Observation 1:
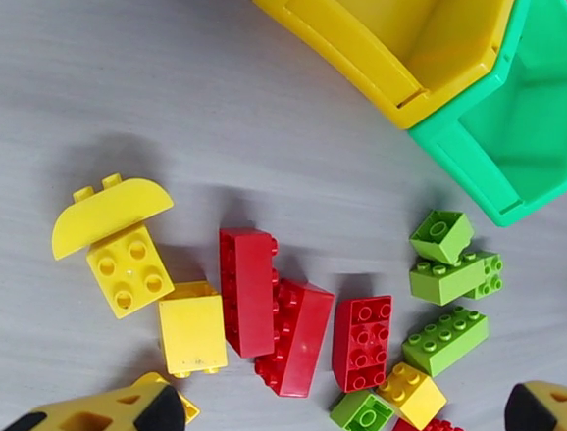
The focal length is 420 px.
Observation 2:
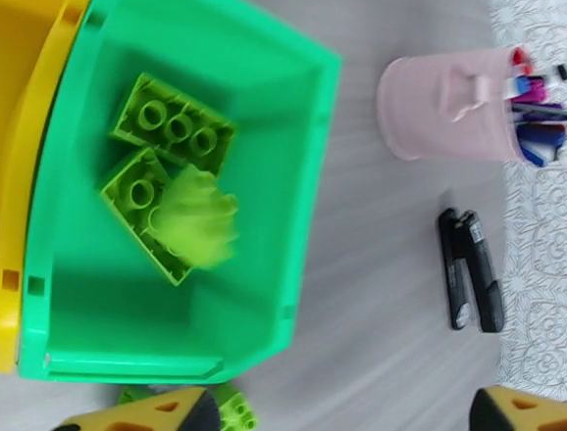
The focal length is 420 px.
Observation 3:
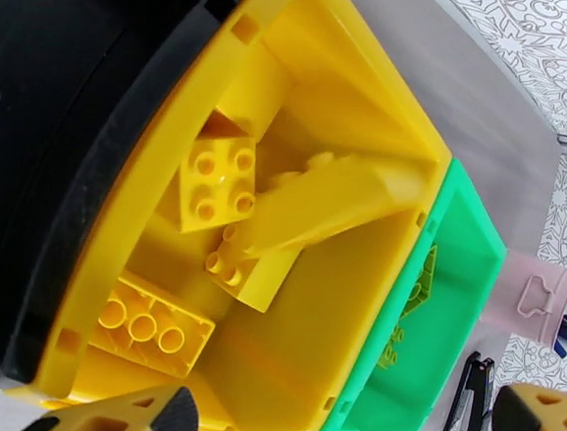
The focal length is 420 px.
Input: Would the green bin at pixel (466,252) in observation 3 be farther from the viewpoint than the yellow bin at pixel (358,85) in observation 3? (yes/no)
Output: yes
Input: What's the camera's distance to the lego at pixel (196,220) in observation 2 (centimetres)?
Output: around 18.1 centimeters
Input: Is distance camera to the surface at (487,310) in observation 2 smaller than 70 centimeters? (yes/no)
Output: yes
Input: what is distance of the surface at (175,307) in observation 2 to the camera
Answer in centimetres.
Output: around 22.3 centimeters
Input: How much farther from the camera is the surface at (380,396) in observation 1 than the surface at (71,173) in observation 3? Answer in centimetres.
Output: 18.6 centimeters
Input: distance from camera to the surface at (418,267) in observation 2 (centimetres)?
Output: around 38.8 centimeters
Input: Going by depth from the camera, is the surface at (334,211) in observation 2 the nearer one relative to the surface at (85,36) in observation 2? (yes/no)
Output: no
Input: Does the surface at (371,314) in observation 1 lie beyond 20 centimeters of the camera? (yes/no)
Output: yes
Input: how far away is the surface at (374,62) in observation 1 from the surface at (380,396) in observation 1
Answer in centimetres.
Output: around 22.3 centimeters
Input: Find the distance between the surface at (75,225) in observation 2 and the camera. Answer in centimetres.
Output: around 18.8 centimeters
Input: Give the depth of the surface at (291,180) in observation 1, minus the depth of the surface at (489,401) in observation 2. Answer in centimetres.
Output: 16.5 centimeters
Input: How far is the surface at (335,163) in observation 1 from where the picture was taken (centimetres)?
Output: around 25.4 centimeters
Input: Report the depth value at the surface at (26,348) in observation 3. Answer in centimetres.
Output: around 7.8 centimeters
